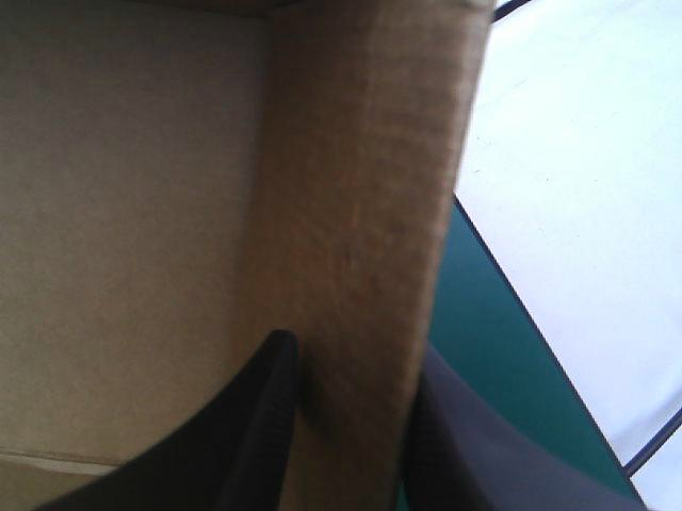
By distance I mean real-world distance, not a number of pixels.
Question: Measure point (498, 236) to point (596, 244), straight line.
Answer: 5.4 cm.

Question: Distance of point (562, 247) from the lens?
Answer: 28.2 cm.

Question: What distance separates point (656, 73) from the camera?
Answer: 28.0 cm.

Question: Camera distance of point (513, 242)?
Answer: 27.9 cm.

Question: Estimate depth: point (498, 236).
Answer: 27.8 cm.

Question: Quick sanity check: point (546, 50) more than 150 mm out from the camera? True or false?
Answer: True.

